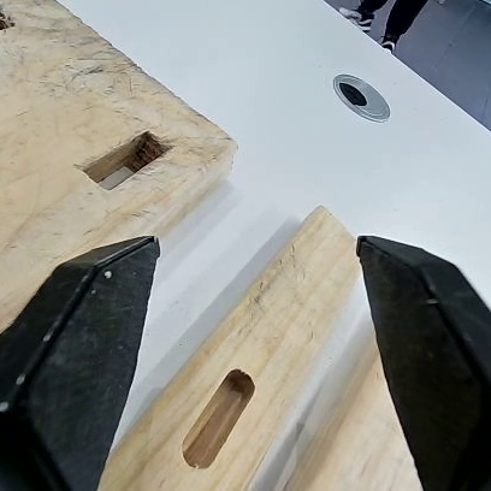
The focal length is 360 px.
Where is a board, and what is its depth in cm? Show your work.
Pixel: (202, 437)
Opposite edges: (205, 343), (288, 412)
Span in pixels = sqrt((288 - 205)**2 + (412 - 343)**2) = 108 px
Real span ~ 3.6 cm
Distance from the camera = focal length * real span / span in pixels = 360 * 3.6 / 108 = 12.0 cm
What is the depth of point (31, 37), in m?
0.163
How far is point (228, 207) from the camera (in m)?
0.189
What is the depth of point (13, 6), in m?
0.169
